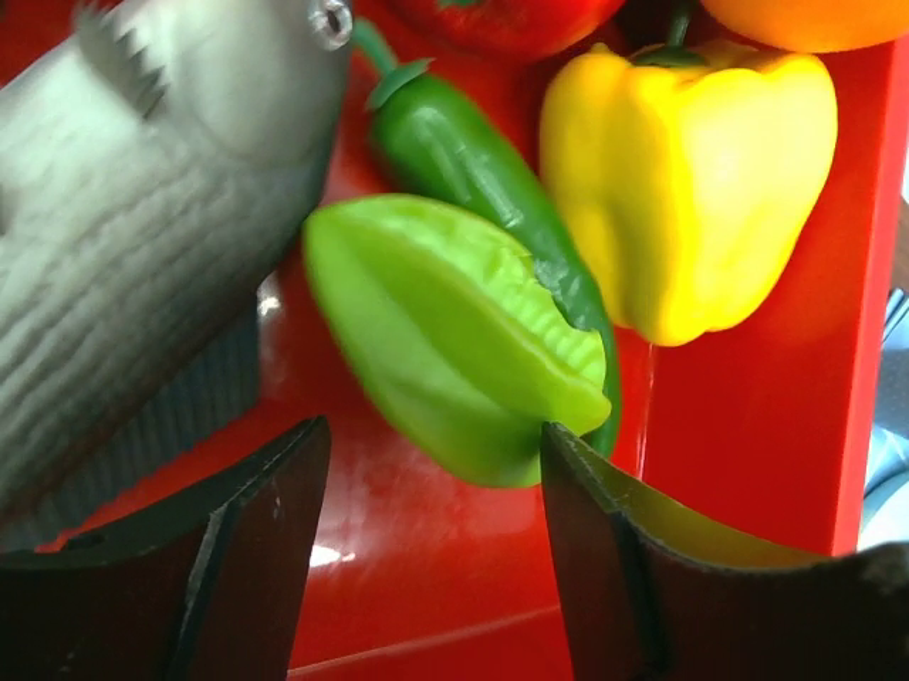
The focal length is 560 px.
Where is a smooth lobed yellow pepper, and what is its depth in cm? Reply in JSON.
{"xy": [683, 170], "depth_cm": 14.0}
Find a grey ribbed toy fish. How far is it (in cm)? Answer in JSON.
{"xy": [142, 257], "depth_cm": 10.7}
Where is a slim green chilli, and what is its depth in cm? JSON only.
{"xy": [476, 162], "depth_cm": 14.4}
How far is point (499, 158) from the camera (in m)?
0.146
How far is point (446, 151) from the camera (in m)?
0.141
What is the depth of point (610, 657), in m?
0.085
